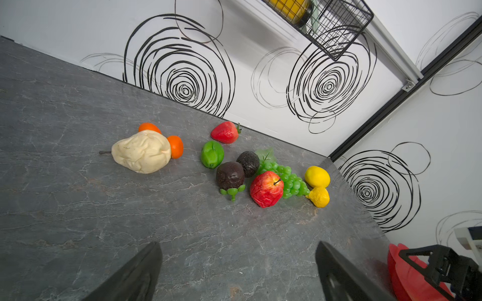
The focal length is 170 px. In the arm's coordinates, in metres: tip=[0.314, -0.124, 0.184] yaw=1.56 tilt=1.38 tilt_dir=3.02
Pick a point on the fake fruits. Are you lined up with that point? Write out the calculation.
Fake fruits: at (266, 189)
Spot straight below the gripper: below the image
Gap right in the image ≈ 0.138 m
Gap up in the image ≈ 0.185 m
Image right, in the arm's axes = (cos(yaw), sin(yaw)) = (cos(1.56), sin(1.56)) = (0.011, 1.000)
Image up, in the arm's axes = (-sin(yaw), cos(yaw)) = (-1.000, 0.011)
Move = gap right · image right + gap up · image up = 0.138 · (0.011, 1.000) + 0.185 · (-1.000, 0.011) = (-0.183, 0.140) m
Target = tip + move = (0.314, -0.124) + (-0.183, 0.140) = (0.131, 0.016) m
Distance to move = √((-0.183)² + 0.140²) = 0.230 m
Lined up (within 0.02 m)? 0.230 ≥ 0.02, so no
